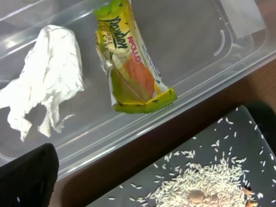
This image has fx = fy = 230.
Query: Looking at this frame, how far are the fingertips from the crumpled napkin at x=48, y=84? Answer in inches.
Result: Distance is 6.5 inches.
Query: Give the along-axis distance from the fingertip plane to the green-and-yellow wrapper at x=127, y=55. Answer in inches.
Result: 4.9 inches along the approach axis.
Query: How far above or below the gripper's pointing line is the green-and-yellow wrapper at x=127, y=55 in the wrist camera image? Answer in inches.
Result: 0.2 inches up.
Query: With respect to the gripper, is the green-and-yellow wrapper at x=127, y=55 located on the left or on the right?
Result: I'd say left.
